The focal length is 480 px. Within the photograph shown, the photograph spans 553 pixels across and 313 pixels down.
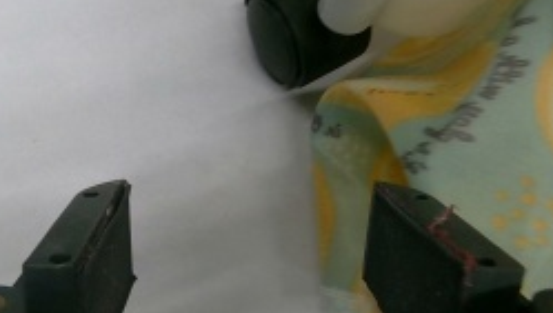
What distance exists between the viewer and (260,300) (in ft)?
0.502

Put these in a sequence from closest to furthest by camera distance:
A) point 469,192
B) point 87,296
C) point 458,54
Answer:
1. point 87,296
2. point 469,192
3. point 458,54

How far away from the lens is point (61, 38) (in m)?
0.162

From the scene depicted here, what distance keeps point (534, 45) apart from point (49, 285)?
10.0 centimetres

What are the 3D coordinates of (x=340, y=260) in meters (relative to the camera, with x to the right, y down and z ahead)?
(0.018, 0.029, 0.137)

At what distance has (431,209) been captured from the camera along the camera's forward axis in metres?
0.092

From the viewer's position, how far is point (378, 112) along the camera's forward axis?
11.6 centimetres

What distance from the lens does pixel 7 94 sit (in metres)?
0.153

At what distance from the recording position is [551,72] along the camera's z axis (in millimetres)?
103

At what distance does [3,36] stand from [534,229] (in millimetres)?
164

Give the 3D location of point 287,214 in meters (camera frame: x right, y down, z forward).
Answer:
(0.003, 0.019, 0.163)

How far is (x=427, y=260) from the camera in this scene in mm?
80

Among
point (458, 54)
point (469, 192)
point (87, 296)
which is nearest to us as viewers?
point (87, 296)

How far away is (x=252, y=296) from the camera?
153 mm

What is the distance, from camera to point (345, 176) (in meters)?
0.143

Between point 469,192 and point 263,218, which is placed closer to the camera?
point 469,192

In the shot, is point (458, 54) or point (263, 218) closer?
point (458, 54)

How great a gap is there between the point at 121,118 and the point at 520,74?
0.114 meters

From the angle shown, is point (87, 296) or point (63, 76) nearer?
point (87, 296)

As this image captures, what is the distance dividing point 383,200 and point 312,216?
7.2 cm

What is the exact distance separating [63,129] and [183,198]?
4.6 centimetres

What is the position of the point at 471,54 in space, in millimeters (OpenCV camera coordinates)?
(43, -23, 118)

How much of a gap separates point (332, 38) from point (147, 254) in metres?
0.090
